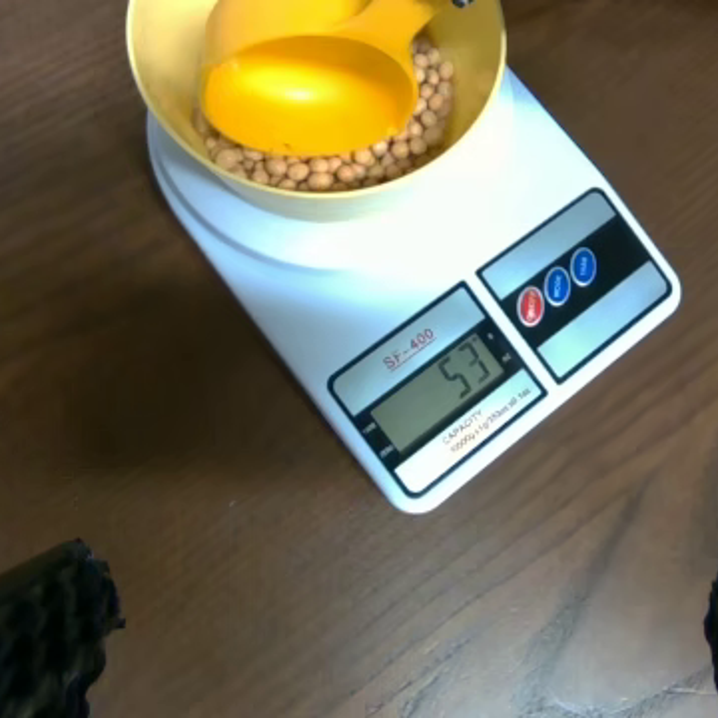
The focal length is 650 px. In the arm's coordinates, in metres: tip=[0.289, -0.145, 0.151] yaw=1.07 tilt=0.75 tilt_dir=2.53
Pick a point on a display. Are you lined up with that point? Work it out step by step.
Display: pixel (437, 391)
Spot straight below the gripper: (374, 565)
Offset right in the image ≈ 0.021 m
Offset up in the image ≈ 0.063 m
Image right, in the arm's axes = (cos(yaw), sin(yaw)) = (cos(1.07), sin(1.07)) = (0.480, 0.877)
Image up, in the arm's axes = (-sin(yaw), cos(yaw)) = (-0.877, 0.480)
Move = offset right · image right + offset up · image up = 0.021 · (0.480, 0.877) + 0.063 · (-0.877, 0.480) = (-0.045, 0.049) m
Target = tip + move = (0.289, -0.145) + (-0.045, 0.049) = (0.244, -0.096) m
Length of the move = √((-0.045)² + 0.049²) = 0.067 m
Lined up (within 0.02 m)? 0.067 ≥ 0.02, so no
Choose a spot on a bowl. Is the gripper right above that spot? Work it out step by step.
Bowl: pixel (164, 100)
Spot straight below the gripper: (374, 565)
Offset right in the image ≈ -0.073 m
Offset up in the image ≈ 0.140 m
Image right, in the arm's axes = (cos(yaw), sin(yaw)) = (cos(1.07), sin(1.07)) = (0.480, 0.877)
Image up, in the arm's axes = (-sin(yaw), cos(yaw)) = (-0.877, 0.480)
Move = offset right · image right + offset up · image up = -0.073 · (0.480, 0.877) + 0.140 · (-0.877, 0.480) = (-0.158, 0.003) m
Target = tip + move = (0.289, -0.145) + (-0.158, 0.003) = (0.131, -0.142) m
Length of the move = √((-0.158)² + 0.003²) = 0.158 m
Lined up (within 0.02 m)? 0.158 ≥ 0.02, so no
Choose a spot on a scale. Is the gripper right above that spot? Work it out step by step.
Scale: pixel (284, 270)
Spot straight below the gripper: (374, 565)
Offset right in the image ≈ -0.038 m
Offset up in the image ≈ 0.106 m
Image right, in the arm's axes = (cos(yaw), sin(yaw)) = (cos(1.07), sin(1.07)) = (0.480, 0.877)
Image up, in the arm's axes = (-sin(yaw), cos(yaw)) = (-0.877, 0.480)
Move = offset right · image right + offset up · image up = -0.038 · (0.480, 0.877) + 0.106 · (-0.877, 0.480) = (-0.111, 0.018) m
Target = tip + move = (0.289, -0.145) + (-0.111, 0.018) = (0.178, -0.127) m
Length of the move = √((-0.111)² + 0.018²) = 0.112 m
Lined up (within 0.02 m)? 0.112 ≥ 0.02, so no
